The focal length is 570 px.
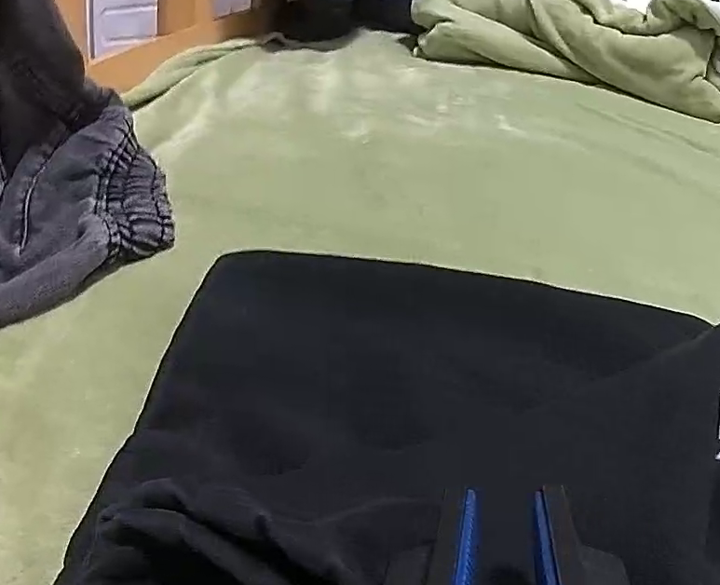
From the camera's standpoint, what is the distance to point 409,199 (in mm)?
358

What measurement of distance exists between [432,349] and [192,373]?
0.089 meters

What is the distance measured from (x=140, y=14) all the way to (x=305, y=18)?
0.679 meters

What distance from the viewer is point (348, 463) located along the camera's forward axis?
16.9 centimetres

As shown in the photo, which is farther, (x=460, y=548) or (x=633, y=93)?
(x=633, y=93)

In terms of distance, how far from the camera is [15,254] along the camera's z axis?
0.923 feet

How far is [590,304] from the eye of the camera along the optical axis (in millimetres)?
226

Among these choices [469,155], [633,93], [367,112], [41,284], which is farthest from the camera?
[633,93]

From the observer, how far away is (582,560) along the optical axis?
78mm

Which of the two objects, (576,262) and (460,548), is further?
(576,262)

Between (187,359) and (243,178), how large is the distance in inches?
7.98

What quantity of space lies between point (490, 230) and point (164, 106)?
1.100 ft

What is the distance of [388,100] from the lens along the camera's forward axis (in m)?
0.547

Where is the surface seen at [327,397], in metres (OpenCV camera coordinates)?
(-0.012, 0.035, 0.194)

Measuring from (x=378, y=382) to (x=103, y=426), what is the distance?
10.6cm

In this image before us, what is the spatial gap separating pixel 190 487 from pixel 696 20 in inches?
30.72

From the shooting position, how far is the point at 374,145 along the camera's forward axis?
438 mm

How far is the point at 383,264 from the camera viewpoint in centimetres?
24.4

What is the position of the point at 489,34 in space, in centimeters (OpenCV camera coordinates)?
(15.2, -34.4, 69.2)

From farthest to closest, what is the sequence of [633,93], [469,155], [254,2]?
[254,2]
[633,93]
[469,155]

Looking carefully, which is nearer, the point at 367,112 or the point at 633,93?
the point at 367,112

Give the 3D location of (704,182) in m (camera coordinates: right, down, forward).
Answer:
(0.294, -0.106, 0.431)

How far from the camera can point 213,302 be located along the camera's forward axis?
229 millimetres
